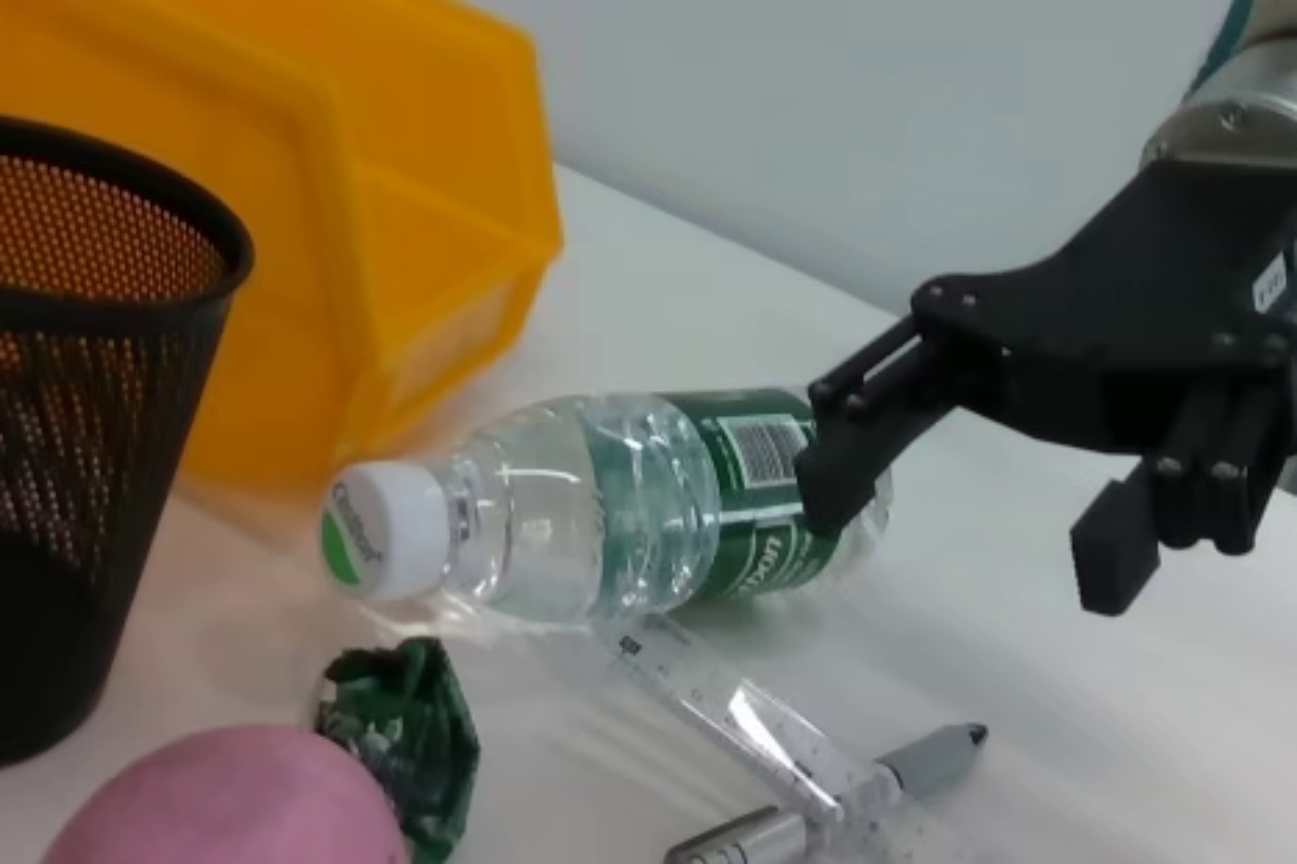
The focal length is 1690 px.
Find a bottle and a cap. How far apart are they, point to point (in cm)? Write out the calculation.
Bottle: at (592, 507), depth ≈ 42.1 cm
Cap: at (387, 520), depth ≈ 38.5 cm
Difference in the image plane ≈ 4.6 cm
Depth difference = 42.1 − 38.5 = 3.6 cm
Distance = √(difference in the image plane² + depth difference²) = √(4.6² + 3.6²) = 5.8 cm
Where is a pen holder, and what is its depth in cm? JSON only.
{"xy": [6, 290], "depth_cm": 28.6}
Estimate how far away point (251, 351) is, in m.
0.427
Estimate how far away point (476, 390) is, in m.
0.560
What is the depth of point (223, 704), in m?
0.369
